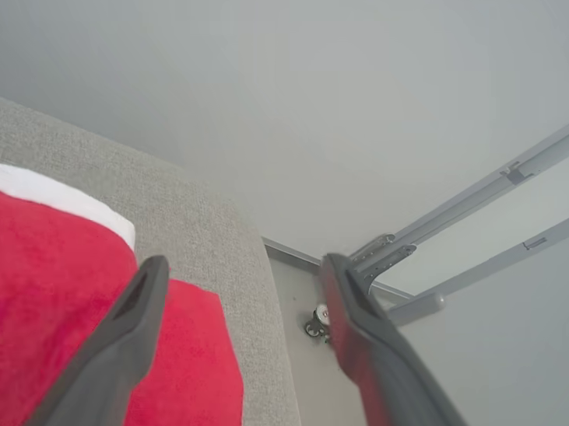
1. Check whether the point at (x=440, y=96) lies at a greater depth than the point at (x=435, y=194).
No.
2. So how far away from us is the point at (x=404, y=417) in this picture in centimeters? Leave out the unit.
6.3
3. How far does the point at (x=228, y=150) sit from the point at (x=435, y=194) in centimeters? Leave out the unit.
37.7
4. Tell me how far it is between the point at (x=342, y=274) and the point at (x=0, y=36). (in centimeters) Leave out the unit.
56.7
5. 100 cm — is the point at (x=68, y=58) closer than that to the camera?
Yes.
6. Please identify which of the point at (x=342, y=274) and the point at (x=0, y=36) is nearest the camera.
point at (x=342, y=274)
7. distance the point at (x=404, y=417) and the point at (x=440, y=96)
(in centimeters) Leave out the unit.
58.3
8. If I'm looking through this camera, how far away is the point at (x=228, y=150) in centimeters? Leave out the unit.
61.5
